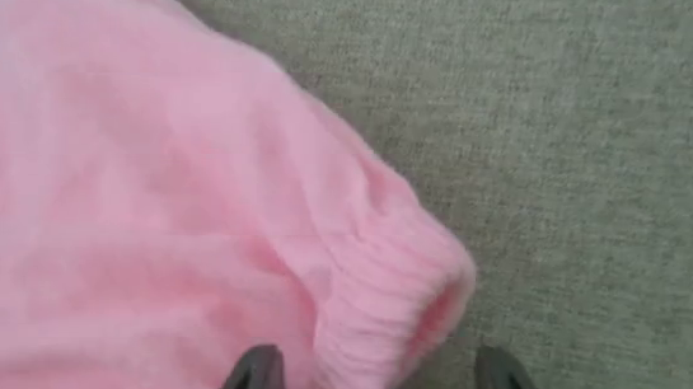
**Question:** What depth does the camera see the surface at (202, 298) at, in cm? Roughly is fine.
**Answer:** Roughly 13 centimetres.

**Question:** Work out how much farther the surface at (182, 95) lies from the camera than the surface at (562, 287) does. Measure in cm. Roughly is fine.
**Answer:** Roughly 4 centimetres.

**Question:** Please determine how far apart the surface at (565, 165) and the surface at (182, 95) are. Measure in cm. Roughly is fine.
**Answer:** Roughly 9 centimetres.

